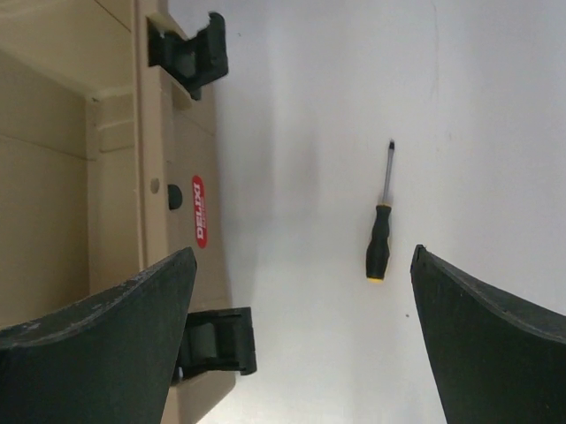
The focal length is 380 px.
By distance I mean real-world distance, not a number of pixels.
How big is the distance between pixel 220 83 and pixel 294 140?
5.17 inches

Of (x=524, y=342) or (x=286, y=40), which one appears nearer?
(x=524, y=342)

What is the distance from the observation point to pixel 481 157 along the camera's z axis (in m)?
0.40

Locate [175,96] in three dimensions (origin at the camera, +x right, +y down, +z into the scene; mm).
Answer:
(-101, -109, 366)

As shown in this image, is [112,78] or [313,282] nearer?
[313,282]

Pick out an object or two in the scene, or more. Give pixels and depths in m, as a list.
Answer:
- bin [124, 203]: 0.518 m
- screwdriver [378, 240]: 0.400 m

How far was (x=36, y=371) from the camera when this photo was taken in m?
0.06

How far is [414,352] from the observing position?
39.2cm

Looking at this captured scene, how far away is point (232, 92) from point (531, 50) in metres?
0.35

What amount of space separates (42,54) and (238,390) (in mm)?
453

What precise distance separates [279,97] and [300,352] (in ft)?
1.01

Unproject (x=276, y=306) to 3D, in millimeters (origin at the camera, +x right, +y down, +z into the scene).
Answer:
(-7, 109, 443)

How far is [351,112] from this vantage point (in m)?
0.45

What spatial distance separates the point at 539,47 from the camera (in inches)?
15.51

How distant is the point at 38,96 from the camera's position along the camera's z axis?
475 millimetres

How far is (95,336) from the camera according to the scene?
0.08 m

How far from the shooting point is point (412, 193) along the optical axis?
41.4 cm

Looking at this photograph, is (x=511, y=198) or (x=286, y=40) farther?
(x=286, y=40)
